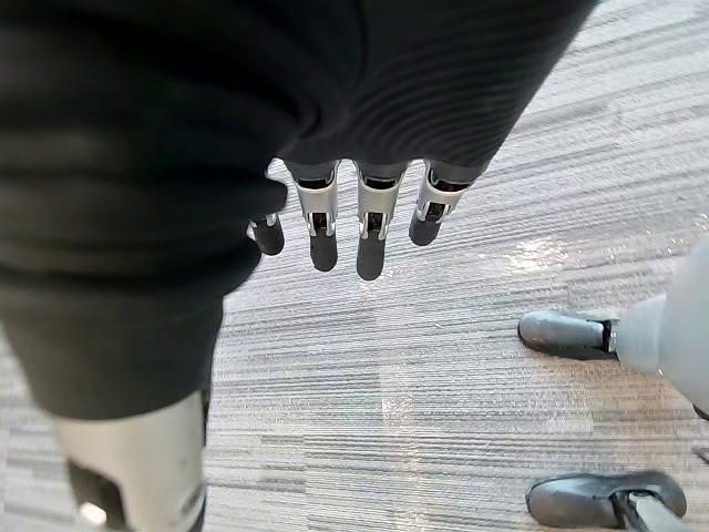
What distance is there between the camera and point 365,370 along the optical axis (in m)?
0.605

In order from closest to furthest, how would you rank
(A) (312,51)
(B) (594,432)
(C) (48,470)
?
(A) (312,51) < (B) (594,432) < (C) (48,470)

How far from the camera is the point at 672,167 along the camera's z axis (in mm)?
485

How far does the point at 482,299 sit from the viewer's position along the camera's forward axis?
551 mm

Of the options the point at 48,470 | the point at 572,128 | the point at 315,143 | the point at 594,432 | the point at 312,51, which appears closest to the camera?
the point at 312,51

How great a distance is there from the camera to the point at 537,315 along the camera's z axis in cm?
51.4

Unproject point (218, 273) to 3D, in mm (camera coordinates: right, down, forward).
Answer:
(-19, -1, 51)

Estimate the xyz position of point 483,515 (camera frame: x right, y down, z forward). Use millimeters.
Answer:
(210, 360, 504)

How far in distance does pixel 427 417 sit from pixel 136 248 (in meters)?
0.587

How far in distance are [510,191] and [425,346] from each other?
0.298m

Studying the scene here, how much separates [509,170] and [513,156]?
24mm

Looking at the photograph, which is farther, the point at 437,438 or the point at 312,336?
the point at 312,336

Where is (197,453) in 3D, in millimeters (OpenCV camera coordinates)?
(-27, 32, 61)

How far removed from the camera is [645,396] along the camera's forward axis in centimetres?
45.7

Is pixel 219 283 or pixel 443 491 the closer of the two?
pixel 219 283

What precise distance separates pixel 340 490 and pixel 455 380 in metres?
0.284

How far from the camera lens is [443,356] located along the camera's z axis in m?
0.560

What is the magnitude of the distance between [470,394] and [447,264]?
216 millimetres

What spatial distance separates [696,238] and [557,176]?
20.2 cm

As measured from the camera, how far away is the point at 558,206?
53.3 cm

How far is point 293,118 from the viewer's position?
5.0cm

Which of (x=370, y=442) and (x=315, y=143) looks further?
(x=370, y=442)

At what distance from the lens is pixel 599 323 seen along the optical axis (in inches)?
18.96
